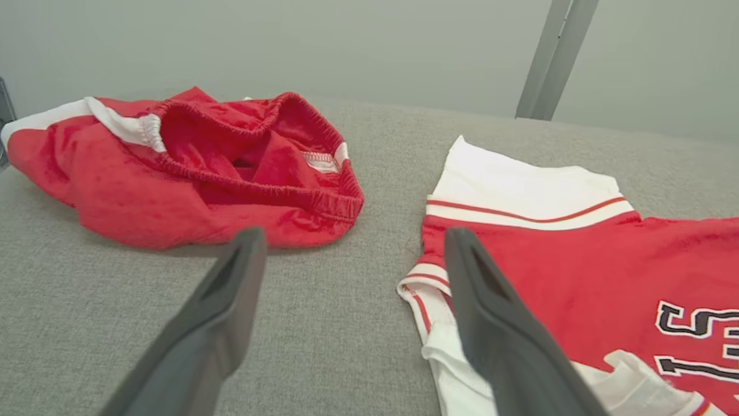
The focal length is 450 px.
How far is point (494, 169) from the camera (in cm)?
38.1
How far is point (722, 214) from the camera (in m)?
0.368
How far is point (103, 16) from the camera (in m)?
0.747
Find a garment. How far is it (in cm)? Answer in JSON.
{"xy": [188, 168], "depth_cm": 28.1}
